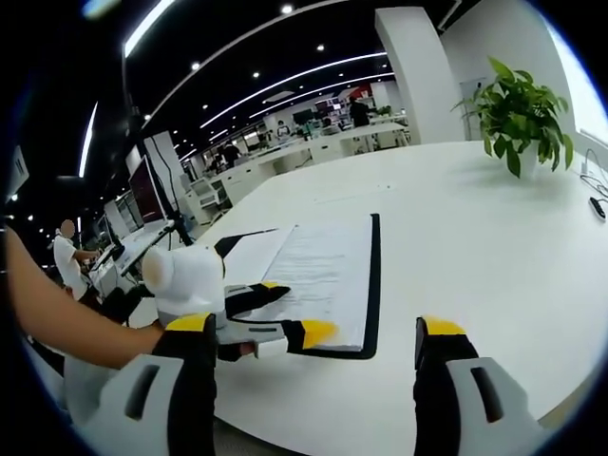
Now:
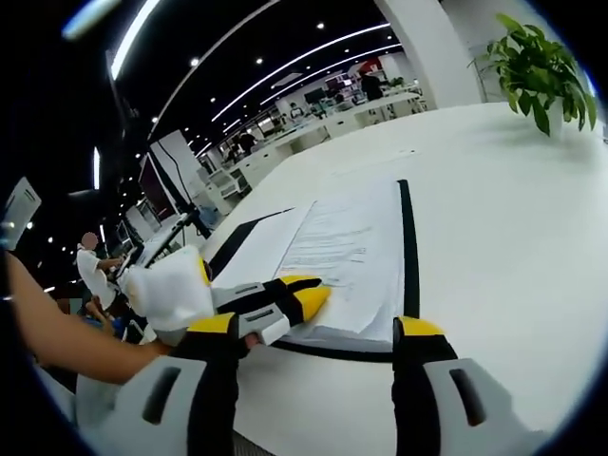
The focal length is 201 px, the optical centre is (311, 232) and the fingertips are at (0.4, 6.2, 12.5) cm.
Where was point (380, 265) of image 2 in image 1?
[348, 287]
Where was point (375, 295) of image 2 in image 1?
[343, 313]
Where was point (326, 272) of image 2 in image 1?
[303, 288]
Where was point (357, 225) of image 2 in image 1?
[332, 251]
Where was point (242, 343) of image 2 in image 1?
[235, 348]
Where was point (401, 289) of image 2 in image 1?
[364, 306]
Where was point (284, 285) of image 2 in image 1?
[267, 289]
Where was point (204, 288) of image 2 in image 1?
[220, 280]
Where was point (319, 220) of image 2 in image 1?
[299, 243]
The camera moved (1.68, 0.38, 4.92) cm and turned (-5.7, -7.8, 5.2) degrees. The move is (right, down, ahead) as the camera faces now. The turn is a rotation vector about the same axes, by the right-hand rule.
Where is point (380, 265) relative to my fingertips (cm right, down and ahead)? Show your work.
Same point in image 1: (348, 287)
Lens distortion: small
With the camera's turn undone = (348, 287) rotated by (5.7, 7.8, -5.2) degrees = (380, 263)
Disparity in y = 263 − 265 = -2 px, too small to triangulate
Depth ≈ 21.2 cm
Right of the camera ≈ 7.6 cm
Down from the camera ≈ 3.6 cm
From the fingertips = (right, down, depth) − fingertips = (7.6, 3.6, 21.2) − (0.4, 6.2, 12.5) = (7.2, -2.6, 8.7) cm
Between the fingers? no
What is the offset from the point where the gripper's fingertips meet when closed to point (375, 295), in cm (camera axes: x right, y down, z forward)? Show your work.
Same point in image 1: (343, 313)
Lens distortion: small
With the camera's turn undone = (343, 313) rotated by (5.7, 7.8, -5.2) degrees = (377, 288)
Disparity in y = 288 − 295 = -7 px, too small to triangulate
Depth ≈ 18.3 cm
Right of the camera ≈ 6.3 cm
Down from the camera ≈ 6.2 cm
From the fingertips = (right, down, depth) − fingertips = (6.3, 6.2, 18.3) − (0.4, 6.2, 12.5) = (5.9, 0.0, 5.8) cm
Between the fingers? no
